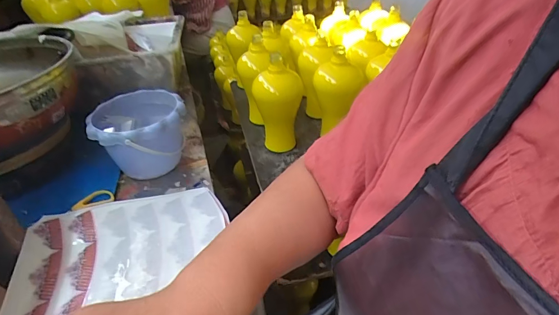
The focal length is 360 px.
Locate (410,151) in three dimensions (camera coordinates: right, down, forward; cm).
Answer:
(8.8, -0.4, 24.1)

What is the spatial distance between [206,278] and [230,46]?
842 mm

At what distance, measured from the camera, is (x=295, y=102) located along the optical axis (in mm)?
754

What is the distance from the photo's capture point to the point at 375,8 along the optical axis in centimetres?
105.9

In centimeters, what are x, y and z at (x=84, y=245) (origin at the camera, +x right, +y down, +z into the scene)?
(-28.0, 12.6, 52.0)

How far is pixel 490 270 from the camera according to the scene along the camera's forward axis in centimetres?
18.6

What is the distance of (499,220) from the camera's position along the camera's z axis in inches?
7.67

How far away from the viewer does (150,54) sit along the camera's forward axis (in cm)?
78.0

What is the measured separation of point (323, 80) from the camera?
0.750 m

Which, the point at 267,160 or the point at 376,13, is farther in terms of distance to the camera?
the point at 376,13

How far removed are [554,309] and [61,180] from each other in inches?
28.64

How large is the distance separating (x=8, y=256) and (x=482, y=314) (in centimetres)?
54.7

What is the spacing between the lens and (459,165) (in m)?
0.210

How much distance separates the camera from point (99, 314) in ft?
0.720

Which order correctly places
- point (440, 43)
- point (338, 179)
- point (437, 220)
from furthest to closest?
point (338, 179) > point (440, 43) > point (437, 220)

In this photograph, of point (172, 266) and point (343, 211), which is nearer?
point (343, 211)

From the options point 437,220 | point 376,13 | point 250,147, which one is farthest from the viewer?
point 376,13

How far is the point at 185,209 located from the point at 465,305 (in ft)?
1.483

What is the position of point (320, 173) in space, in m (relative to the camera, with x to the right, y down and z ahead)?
(0.039, 0.016, 0.350)

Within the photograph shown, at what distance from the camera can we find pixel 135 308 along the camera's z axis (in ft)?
0.755

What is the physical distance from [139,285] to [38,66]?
51.1 cm

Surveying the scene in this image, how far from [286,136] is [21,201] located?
499mm

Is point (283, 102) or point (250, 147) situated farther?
point (250, 147)
